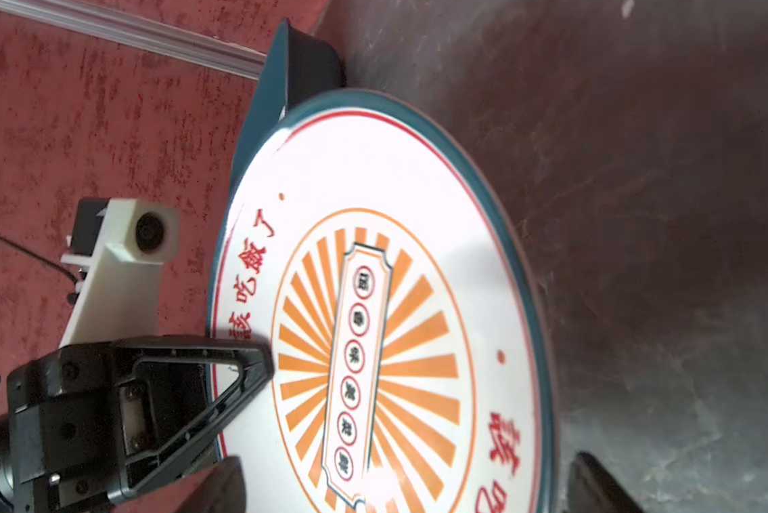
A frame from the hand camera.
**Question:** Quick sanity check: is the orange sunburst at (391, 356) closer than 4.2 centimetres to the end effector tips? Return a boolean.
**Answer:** False

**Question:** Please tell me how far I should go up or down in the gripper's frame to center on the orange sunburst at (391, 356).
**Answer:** Down: 2.3 centimetres

